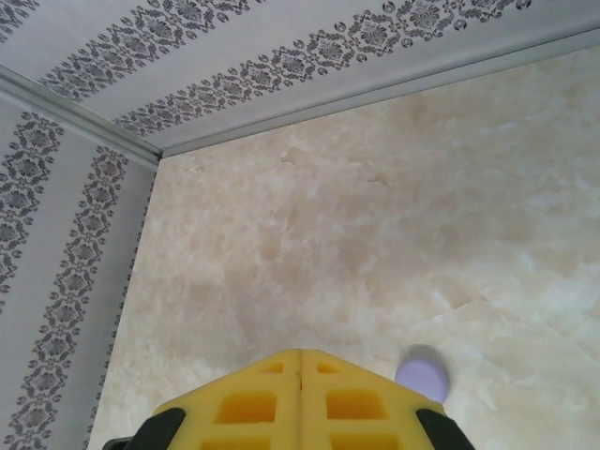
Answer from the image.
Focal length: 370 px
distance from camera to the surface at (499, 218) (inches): 14.2
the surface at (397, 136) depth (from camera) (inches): 17.9
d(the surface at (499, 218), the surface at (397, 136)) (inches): 6.3
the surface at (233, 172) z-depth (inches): 24.6
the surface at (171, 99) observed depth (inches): 24.8
